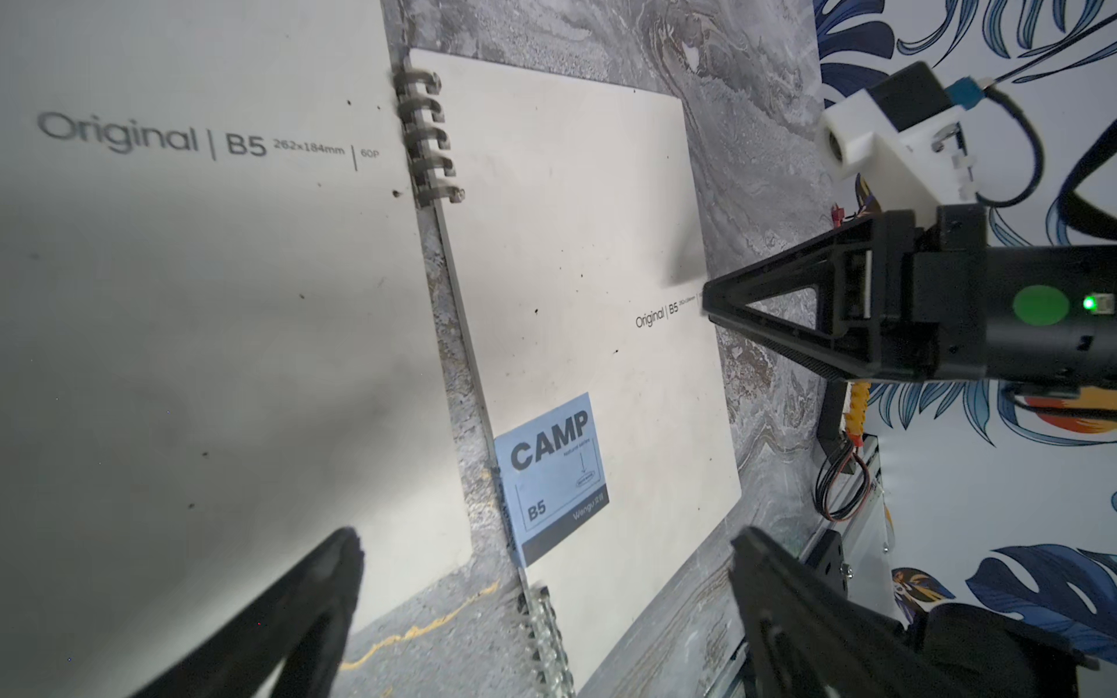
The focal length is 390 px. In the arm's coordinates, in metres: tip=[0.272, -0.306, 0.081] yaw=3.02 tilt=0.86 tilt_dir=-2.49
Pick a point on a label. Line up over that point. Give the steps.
Label: at (548, 454)
Spot straight below the gripper: (437, 487)
Error right in the image ≈ 0.054 m
Error up in the image ≈ 0.004 m
Image right, in the arm's axes = (cos(yaw), sin(yaw)) = (cos(3.02), sin(3.02)) = (-0.993, 0.121)
Image up, in the arm's axes = (-sin(yaw), cos(yaw)) = (-0.121, -0.993)
Move = error right × image right + error up × image up = 0.054 × (-0.993, 0.121) + 0.004 × (-0.121, -0.993) = (-0.054, 0.003) m
New position = tip + move = (0.272, -0.306) + (-0.054, 0.003) = (0.218, -0.303) m
Distance to move = √((-0.054)² + 0.003²) = 0.054 m
Already lined up (within 0.02 m)? 0.054 ≥ 0.02, so no
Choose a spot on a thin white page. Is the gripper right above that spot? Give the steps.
Thin white page: at (572, 234)
Spot straight below the gripper: (437, 487)
Error right in the image ≈ 0.067 m
Error up in the image ≈ 0.104 m
Image right, in the arm's axes = (cos(yaw), sin(yaw)) = (cos(3.02), sin(3.02)) = (-0.993, 0.121)
Image up, in the arm's axes = (-sin(yaw), cos(yaw)) = (-0.121, -0.993)
Move = error right × image right + error up × image up = 0.067 × (-0.993, 0.121) + 0.104 × (-0.121, -0.993) = (-0.079, -0.095) m
New position = tip + move = (0.272, -0.306) + (-0.079, -0.095) = (0.193, -0.401) m
Distance to move = √((-0.079)² + (-0.095)²) = 0.124 m
Lined up (within 0.02 m)? 0.124 ≥ 0.02, so no
